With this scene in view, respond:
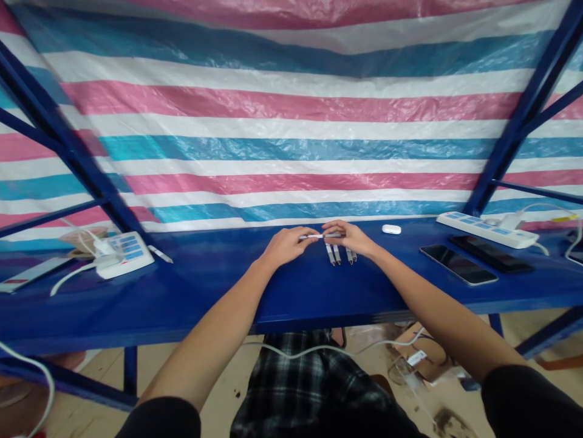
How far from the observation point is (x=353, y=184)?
620 mm

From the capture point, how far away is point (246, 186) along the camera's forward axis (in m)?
0.608

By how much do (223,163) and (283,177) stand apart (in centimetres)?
17.3

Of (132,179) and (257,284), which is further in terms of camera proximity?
(132,179)

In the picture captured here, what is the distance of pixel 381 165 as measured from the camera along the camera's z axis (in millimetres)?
594

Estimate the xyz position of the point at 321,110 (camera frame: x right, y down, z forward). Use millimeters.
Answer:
(81, -387, 510)

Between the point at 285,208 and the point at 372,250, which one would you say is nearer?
the point at 372,250

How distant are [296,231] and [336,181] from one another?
0.306 m

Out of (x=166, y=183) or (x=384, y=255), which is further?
(x=166, y=183)

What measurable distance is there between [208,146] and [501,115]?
0.791 metres

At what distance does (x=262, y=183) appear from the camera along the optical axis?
2.000 feet

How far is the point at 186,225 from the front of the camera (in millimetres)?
697

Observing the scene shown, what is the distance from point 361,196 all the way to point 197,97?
0.564 meters

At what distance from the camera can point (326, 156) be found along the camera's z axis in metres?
0.564

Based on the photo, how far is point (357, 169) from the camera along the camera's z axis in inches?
23.44

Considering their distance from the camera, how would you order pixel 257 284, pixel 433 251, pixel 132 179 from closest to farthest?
pixel 257 284 → pixel 132 179 → pixel 433 251

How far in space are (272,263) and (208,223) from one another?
406 millimetres

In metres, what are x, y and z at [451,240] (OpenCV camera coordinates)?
(0.456, 0.080, 0.502)

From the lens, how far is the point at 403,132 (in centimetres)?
53.5

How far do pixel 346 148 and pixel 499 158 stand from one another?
0.452 m

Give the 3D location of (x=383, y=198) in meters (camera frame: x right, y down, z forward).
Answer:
(0.332, -0.101, 0.660)

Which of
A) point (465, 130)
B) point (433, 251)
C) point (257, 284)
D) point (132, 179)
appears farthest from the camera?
point (433, 251)

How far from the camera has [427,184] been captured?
61.4 cm
